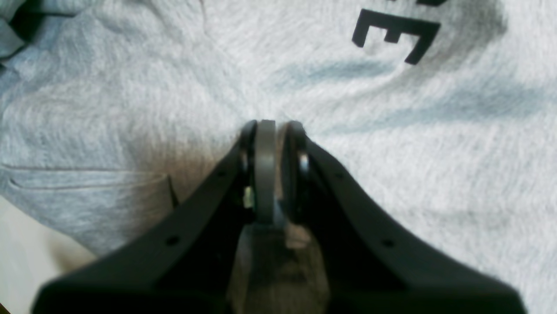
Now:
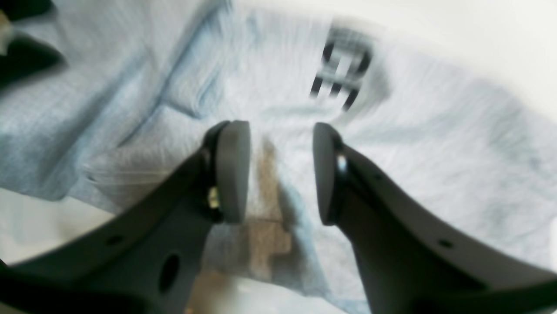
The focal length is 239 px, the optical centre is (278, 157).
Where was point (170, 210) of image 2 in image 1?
on the gripper
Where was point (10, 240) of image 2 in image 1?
out of view
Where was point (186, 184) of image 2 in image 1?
on the gripper
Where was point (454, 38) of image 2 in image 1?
out of view
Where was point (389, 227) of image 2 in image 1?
on the gripper
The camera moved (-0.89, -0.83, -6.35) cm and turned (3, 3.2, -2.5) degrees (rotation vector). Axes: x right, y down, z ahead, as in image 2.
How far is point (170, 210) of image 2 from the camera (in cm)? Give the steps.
Same point in image 1: it moves with the camera, so can't triangulate
Estimated depth ≈ 6.6 cm
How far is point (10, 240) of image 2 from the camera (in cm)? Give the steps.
Same point in image 1: out of view, so can't triangulate
Estimated depth ≈ 18.0 cm
